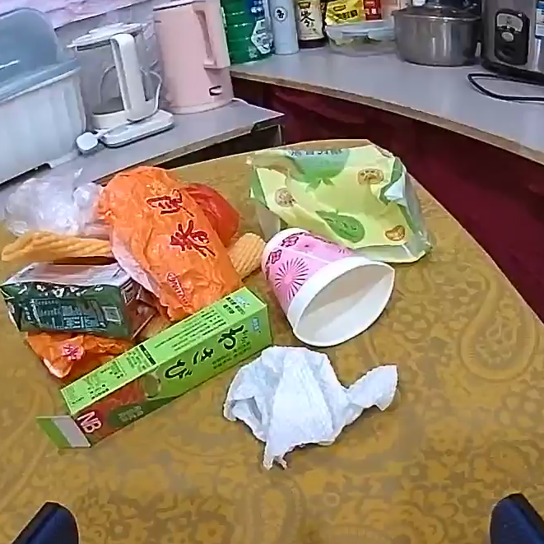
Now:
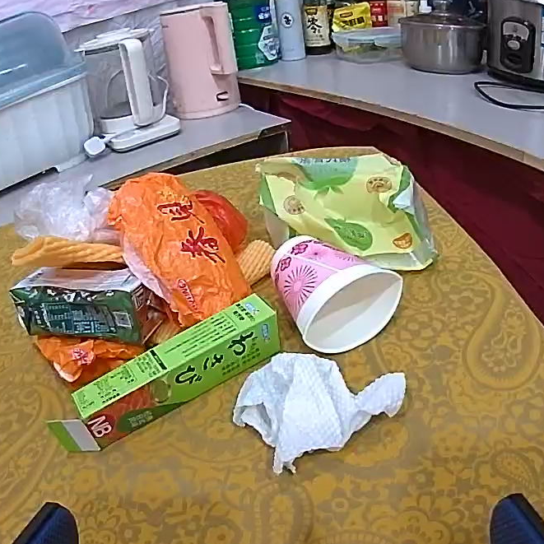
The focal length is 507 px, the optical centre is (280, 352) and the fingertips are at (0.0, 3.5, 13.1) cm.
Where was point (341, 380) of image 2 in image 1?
[333, 373]
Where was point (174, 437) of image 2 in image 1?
[165, 431]
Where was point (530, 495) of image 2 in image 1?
[527, 489]
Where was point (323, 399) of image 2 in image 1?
[314, 392]
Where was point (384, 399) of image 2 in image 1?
[376, 392]
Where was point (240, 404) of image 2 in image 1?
[231, 398]
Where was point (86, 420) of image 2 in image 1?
[75, 415]
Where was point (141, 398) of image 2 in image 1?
[131, 393]
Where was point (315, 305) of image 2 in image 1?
[306, 298]
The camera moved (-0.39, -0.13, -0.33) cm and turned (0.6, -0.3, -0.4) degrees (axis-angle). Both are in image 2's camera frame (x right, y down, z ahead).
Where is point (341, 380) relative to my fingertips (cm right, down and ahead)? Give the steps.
In image 1: (333, 373)
Lens distortion: small
Without the rotation = (333, 373) rotated by (-0.6, 0.3, 0.4) degrees = (336, 379)
Disparity in x = 336 - 341 = -5 px, too small to triangulate
Depth by eye: about 32.3 cm
Right of the camera = (x - centre x) * depth / focal length = (341 - 280) * 32.3 / 507 = 3.9 cm
Down from the camera = (y - centre y) * depth / focal length = (380 - 352) * 32.3 / 507 = 1.8 cm
From the fingertips = (right, down, depth) - fingertips = (3.9, 1.8, 32.3) - (0.0, 3.5, 13.1) = (3.9, -1.7, 19.2) cm
Would closing now pinch that exact spot? no
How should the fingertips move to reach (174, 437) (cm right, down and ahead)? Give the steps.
In image 1: (165, 431)
Lens distortion: small
Without the rotation = (165, 431) rotated by (-0.6, 0.3, 0.4) degrees = (167, 436)
Disparity in x = 167 - 174 = -7 px, too small to triangulate
Depth by eye: about 32.6 cm
Right of the camera: about -7.0 cm
Down from the camera: about 5.6 cm
From the fingertips = (right, down, depth) - fingertips = (-7.0, 5.6, 32.6) - (0.0, 3.5, 13.1) = (-7.0, 2.1, 19.5) cm
Would closing now pinch that exact spot? no
